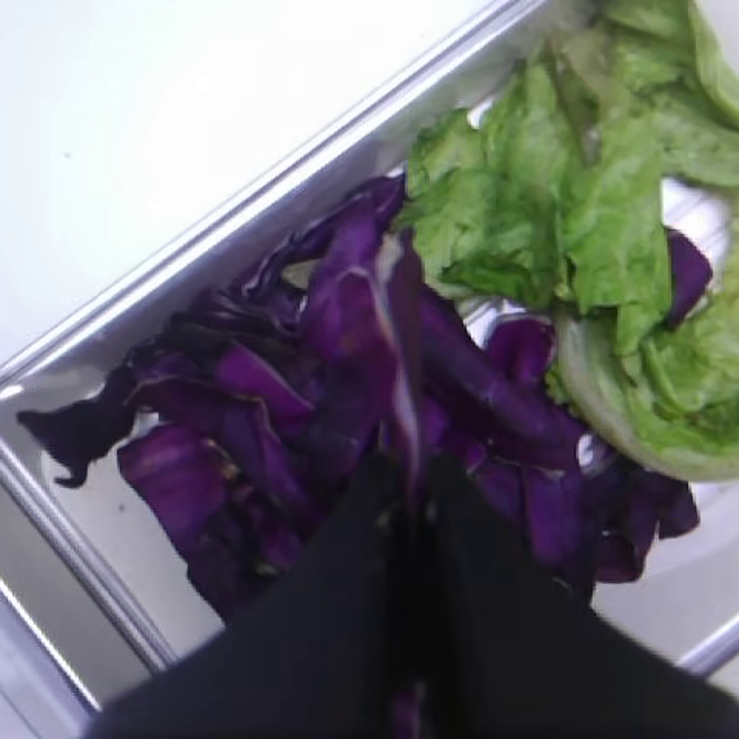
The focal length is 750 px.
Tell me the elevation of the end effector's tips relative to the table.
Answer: 7.7 centimetres
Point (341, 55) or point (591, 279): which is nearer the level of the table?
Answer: Point (341, 55)
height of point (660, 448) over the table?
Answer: 1.6 centimetres
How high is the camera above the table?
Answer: 19.8 centimetres
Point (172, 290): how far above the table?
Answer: 3.1 centimetres
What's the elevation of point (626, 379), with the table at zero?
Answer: 1.9 centimetres
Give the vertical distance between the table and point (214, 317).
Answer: 2.6 centimetres
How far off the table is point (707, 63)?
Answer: 1.9 centimetres
